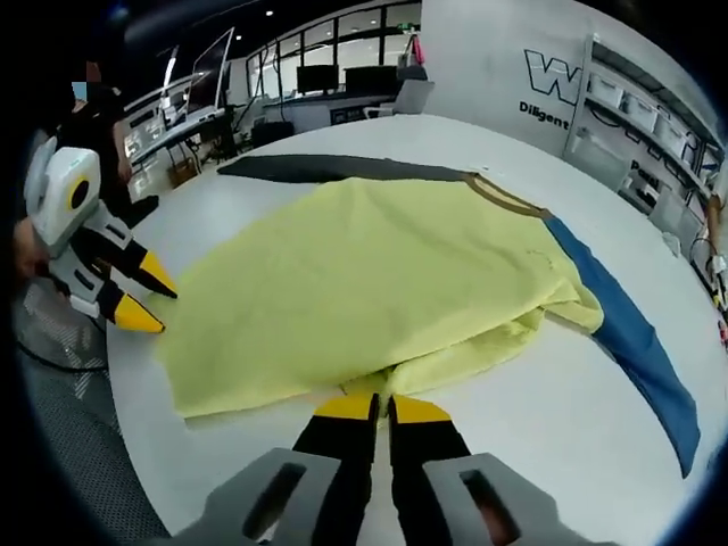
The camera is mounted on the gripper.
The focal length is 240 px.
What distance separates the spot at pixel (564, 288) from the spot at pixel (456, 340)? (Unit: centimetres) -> 10.7
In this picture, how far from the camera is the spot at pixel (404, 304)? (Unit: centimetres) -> 15.4
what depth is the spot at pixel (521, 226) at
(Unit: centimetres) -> 23.1
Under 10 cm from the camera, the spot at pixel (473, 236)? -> no
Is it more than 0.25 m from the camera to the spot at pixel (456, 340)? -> no
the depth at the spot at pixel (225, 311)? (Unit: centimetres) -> 15.1
